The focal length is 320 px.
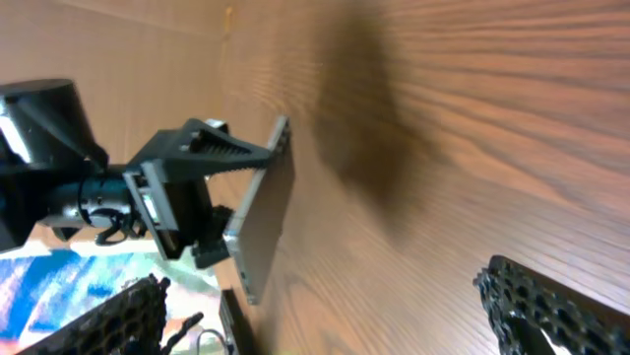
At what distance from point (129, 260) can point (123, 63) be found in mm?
559

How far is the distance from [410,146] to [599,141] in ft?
0.382

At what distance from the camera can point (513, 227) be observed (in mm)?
176

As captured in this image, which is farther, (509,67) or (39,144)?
(39,144)

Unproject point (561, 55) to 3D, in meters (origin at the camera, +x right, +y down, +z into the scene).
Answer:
(0.126, -0.061, 0.160)

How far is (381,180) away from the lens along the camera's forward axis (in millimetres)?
275

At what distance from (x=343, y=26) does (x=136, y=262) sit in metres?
0.928

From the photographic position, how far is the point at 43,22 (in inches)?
26.79

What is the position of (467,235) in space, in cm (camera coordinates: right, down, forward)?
(9.8, 3.7, 20.1)

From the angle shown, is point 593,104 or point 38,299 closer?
point 593,104

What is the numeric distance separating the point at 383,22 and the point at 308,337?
34.3cm

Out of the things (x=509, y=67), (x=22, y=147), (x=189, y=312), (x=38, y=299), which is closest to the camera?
(x=509, y=67)

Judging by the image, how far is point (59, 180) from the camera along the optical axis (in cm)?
25.7

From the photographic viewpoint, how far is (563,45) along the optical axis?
6.29 inches

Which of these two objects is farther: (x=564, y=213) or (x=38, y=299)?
(x=38, y=299)

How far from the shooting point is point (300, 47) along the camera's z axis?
16.98 inches

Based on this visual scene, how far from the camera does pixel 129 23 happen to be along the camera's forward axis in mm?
747

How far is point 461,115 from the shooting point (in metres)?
0.210

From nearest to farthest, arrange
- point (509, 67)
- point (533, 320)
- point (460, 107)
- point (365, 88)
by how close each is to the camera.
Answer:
point (533, 320)
point (509, 67)
point (460, 107)
point (365, 88)

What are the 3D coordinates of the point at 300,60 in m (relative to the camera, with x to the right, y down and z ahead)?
(-0.015, -0.155, 0.429)

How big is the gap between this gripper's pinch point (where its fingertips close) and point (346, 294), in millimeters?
231

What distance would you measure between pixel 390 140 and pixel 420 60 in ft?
0.216

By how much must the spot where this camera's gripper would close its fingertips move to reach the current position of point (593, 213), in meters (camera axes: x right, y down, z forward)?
(0.129, -0.018, 0.051)

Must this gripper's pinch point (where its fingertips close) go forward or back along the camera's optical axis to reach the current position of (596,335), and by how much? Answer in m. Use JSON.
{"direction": "back", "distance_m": 0.036}

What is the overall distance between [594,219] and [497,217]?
45 mm

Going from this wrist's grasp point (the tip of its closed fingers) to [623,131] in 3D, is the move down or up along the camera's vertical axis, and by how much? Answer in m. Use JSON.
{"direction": "up", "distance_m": 0.054}

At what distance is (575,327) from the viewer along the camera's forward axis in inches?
2.43
